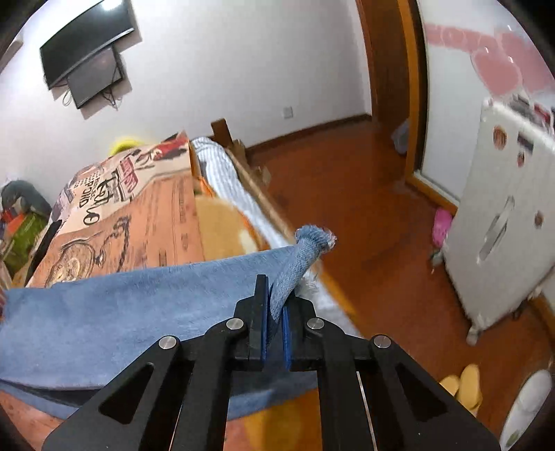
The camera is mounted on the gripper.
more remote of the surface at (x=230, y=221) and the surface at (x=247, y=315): the surface at (x=230, y=221)
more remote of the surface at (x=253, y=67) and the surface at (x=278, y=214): the surface at (x=253, y=67)
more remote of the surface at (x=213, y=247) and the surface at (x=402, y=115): the surface at (x=402, y=115)
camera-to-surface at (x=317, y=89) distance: 59 inches
